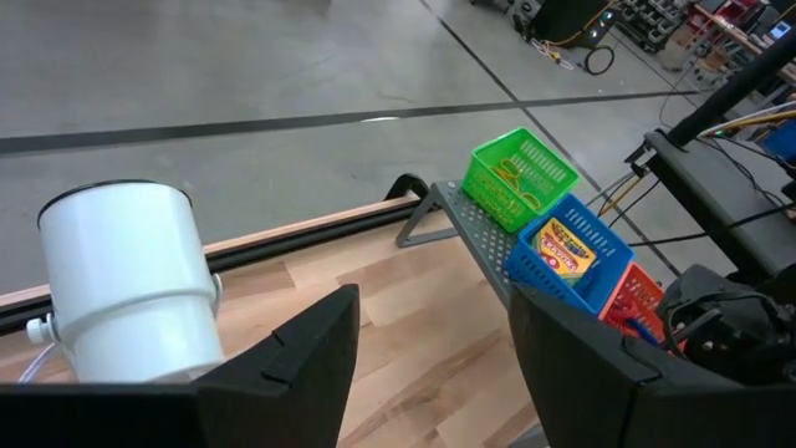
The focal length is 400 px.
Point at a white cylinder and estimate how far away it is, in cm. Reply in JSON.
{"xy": [131, 281], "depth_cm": 27.5}
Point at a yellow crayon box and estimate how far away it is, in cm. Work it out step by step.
Location: (567, 255)
Opposite edges: (541, 228), (584, 272)
Apparent size = √((584 - 541)² + (272 - 228)²) = 62 px
Real size ≈ 7.3 cm
Depth = focal length · real size / apparent size = 400 · 7.3 / 62 = 47.1 cm
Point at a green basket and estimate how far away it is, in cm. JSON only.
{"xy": [545, 178], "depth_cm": 57.3}
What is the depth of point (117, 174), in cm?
146.2
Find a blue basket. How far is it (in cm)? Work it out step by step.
Location: (529, 269)
Opposite edges: (525, 228), (620, 278)
Apparent size = √((620 - 525)² + (278 - 228)²) = 107 px
Real size ≈ 12.8 cm
Depth = focal length · real size / apparent size = 400 · 12.8 / 107 = 47.9 cm
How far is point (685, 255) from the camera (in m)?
2.65
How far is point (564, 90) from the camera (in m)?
3.77
